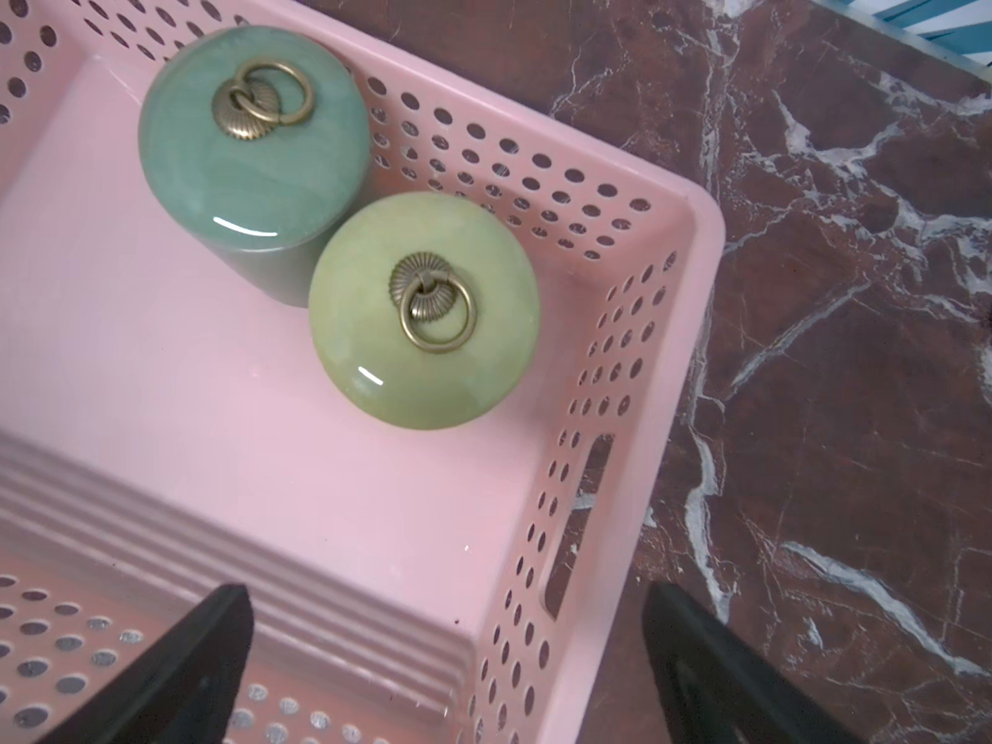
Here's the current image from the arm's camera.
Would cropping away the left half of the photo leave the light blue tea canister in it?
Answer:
no
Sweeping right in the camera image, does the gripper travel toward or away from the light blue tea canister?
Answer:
away from
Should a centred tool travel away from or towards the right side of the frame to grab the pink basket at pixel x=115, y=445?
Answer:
away from
